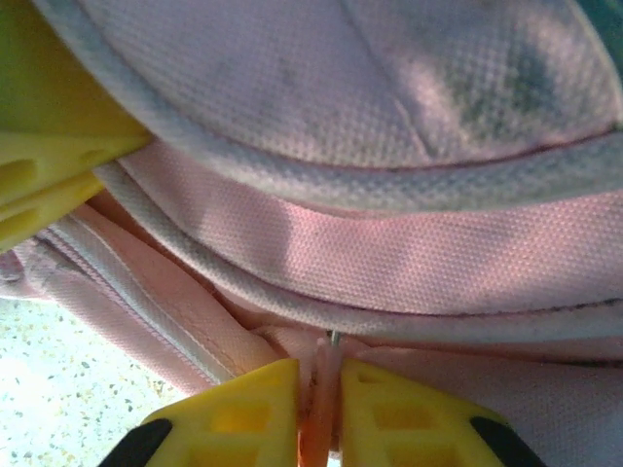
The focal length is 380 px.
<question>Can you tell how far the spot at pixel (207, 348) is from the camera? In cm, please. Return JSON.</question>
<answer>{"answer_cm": 9.9}</answer>
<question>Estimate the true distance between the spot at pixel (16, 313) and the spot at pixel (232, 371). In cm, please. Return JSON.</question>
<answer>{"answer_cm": 14.6}</answer>
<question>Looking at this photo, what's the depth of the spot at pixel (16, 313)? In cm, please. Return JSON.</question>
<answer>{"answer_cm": 18.0}</answer>
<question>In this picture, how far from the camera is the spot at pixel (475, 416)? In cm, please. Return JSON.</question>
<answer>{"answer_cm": 6.3}</answer>
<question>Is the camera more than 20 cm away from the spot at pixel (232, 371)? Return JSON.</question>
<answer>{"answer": false}</answer>
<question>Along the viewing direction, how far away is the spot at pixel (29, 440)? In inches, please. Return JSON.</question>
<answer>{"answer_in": 6.9}</answer>
